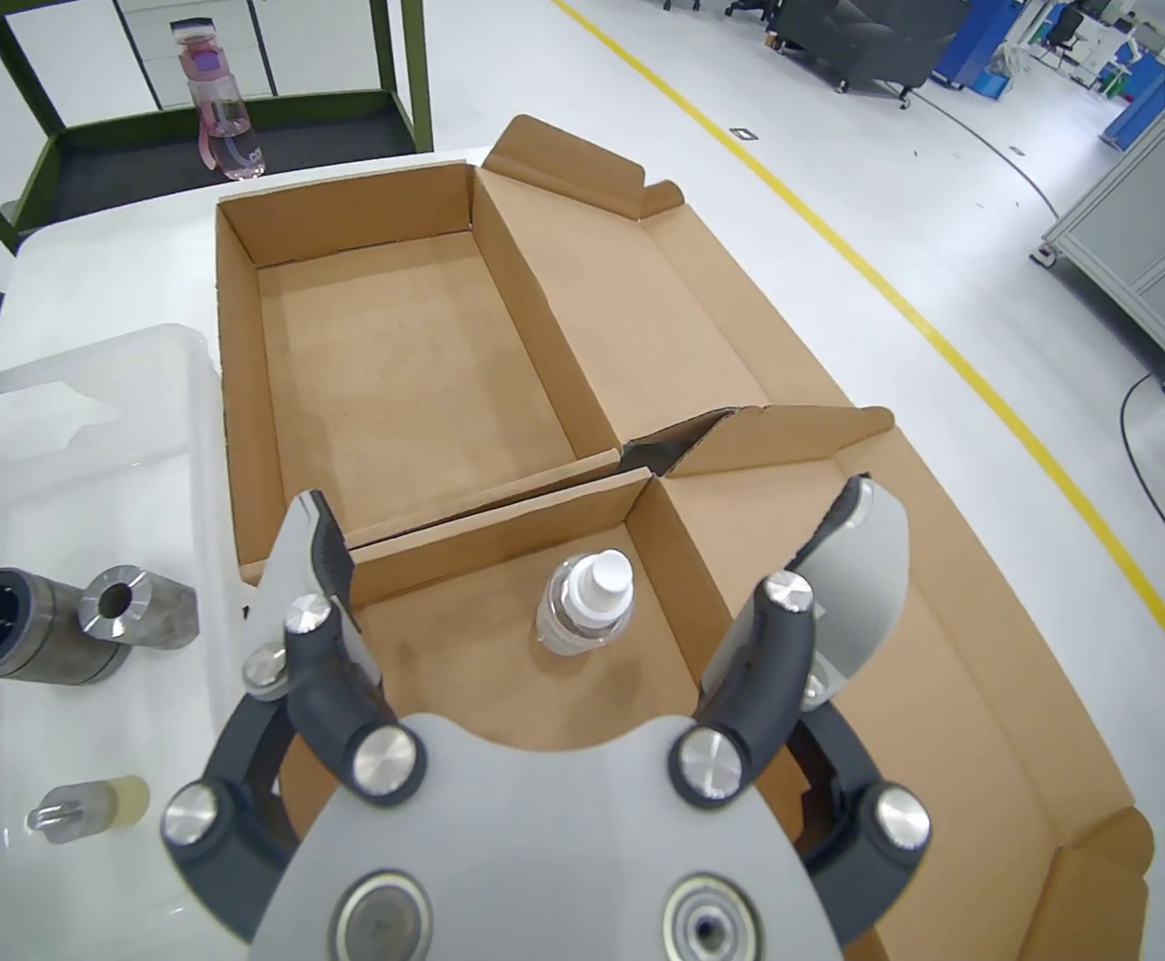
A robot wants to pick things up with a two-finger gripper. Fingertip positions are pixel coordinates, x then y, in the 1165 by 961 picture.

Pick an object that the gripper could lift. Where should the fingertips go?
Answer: [[542, 672], [626, 526]]

